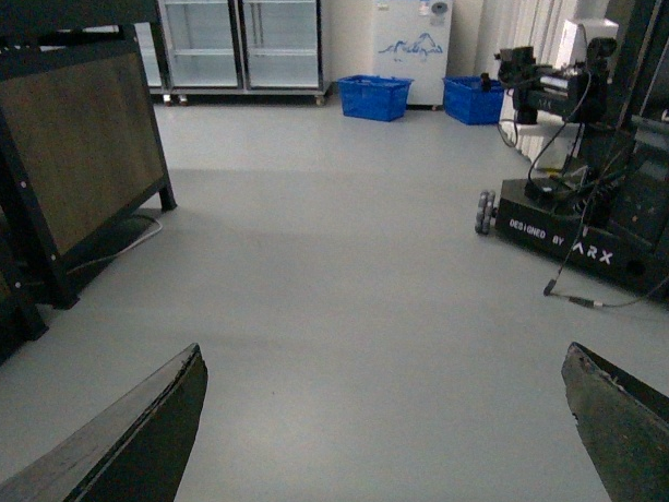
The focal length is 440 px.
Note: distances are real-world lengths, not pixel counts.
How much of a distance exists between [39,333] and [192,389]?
1.199 metres

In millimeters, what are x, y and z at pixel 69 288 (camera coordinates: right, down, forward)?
(-715, 102, 1168)

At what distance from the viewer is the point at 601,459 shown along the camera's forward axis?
84 millimetres

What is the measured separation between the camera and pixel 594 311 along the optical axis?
3.575 ft

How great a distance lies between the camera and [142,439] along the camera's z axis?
0.234ft

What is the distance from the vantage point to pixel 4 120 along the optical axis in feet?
3.171

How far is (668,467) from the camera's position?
0.232 ft

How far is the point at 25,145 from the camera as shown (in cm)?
102.0

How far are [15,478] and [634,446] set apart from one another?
10.0 cm

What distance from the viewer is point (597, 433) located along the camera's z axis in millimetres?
85

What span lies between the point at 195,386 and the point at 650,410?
0.285ft

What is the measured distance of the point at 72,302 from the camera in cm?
116.4

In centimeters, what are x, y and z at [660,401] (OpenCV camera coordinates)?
(5.8, 2.7, 7.5)

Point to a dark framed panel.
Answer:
[76,155]
